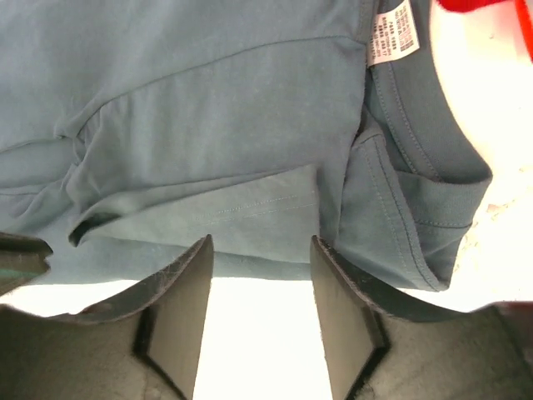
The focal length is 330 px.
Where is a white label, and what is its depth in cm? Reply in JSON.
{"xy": [395, 39], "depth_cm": 17.8}
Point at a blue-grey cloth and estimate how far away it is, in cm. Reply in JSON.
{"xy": [165, 122], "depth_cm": 23.3}
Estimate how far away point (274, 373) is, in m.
0.233
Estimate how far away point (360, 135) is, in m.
0.184
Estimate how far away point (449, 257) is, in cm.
18.1
